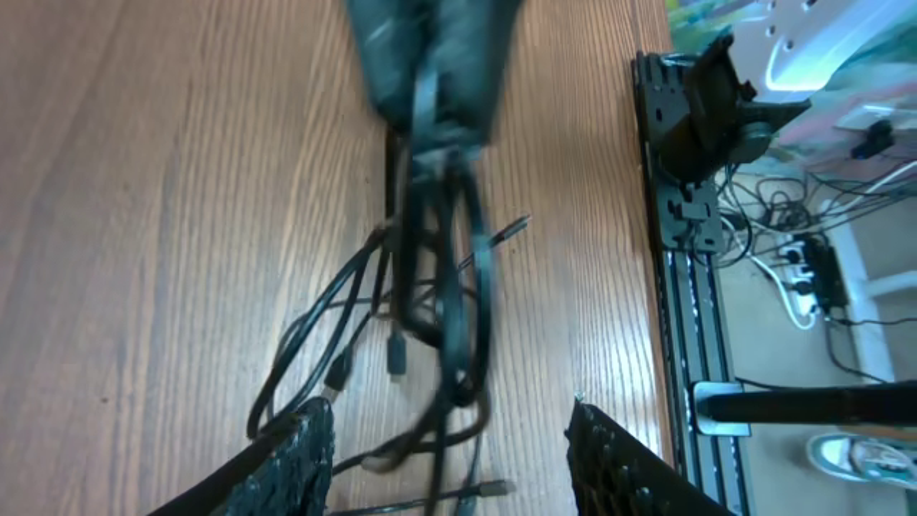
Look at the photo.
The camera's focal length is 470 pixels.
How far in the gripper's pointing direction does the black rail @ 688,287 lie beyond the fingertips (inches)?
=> Still 12.8 in.
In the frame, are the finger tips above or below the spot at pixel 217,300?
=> The finger tips appear below the spot at pixel 217,300 in the frame.
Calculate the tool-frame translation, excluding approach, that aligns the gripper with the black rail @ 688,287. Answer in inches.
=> The gripper should go 8.8 in to the right and 6.0 in down.
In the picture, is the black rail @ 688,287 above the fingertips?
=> Yes.
